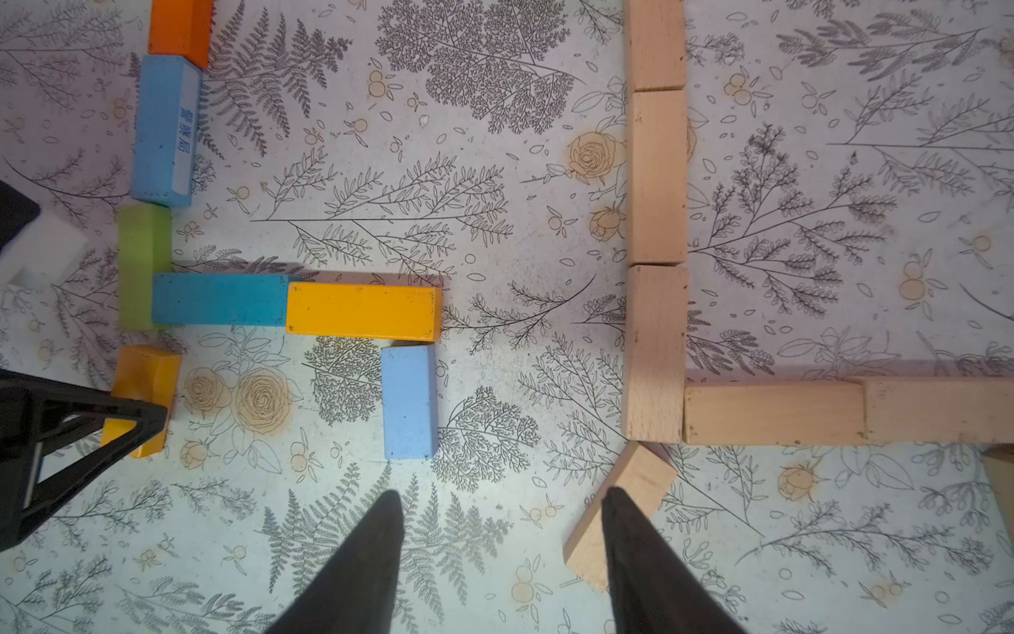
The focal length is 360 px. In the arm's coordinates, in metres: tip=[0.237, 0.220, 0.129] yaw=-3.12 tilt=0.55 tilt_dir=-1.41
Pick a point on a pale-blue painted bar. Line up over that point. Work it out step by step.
Pale-blue painted bar: pixel (410, 400)
Where the gripper would land: (520, 418)
Error right in the image ≈ -0.063 m
Error up in the image ≈ 0.011 m
Image right, in the arm's axes = (cos(yaw), sin(yaw)) = (cos(-3.12), sin(-3.12)) = (-1.000, -0.022)
Image up, in the arm's axes = (-sin(yaw), cos(yaw)) = (0.022, -1.000)
Move = error right * image right + error up * image up = -0.063 * (-1.000, -0.022) + 0.011 * (0.022, -1.000) = (0.063, -0.010) m
New position = tip + move = (0.237, 0.220) + (0.063, -0.010) = (0.300, 0.210) m
Distance to move = sqrt(0.063^2 + (-0.010)^2) = 0.064 m
Lined up before the move (within 0.02 m)? 0.064 >= 0.02, so no
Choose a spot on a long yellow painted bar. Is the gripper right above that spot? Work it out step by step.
Long yellow painted bar: pixel (363, 311)
Where the gripper would land: (520, 418)
Error right in the image ≈ -0.092 m
Error up in the image ≈ 0.059 m
Image right, in the arm's axes = (cos(yaw), sin(yaw)) = (cos(-3.12), sin(-3.12)) = (-1.000, -0.022)
Image up, in the arm's axes = (-sin(yaw), cos(yaw)) = (0.022, -1.000)
Move = error right * image right + error up * image up = -0.092 * (-1.000, -0.022) + 0.059 * (0.022, -1.000) = (0.093, -0.057) m
New position = tip + move = (0.237, 0.220) + (0.093, -0.057) = (0.330, 0.163) m
Distance to move = sqrt(0.093^2 + (-0.057)^2) = 0.109 m
Lined up (within 0.02 m)? 0.109 >= 0.02, so no
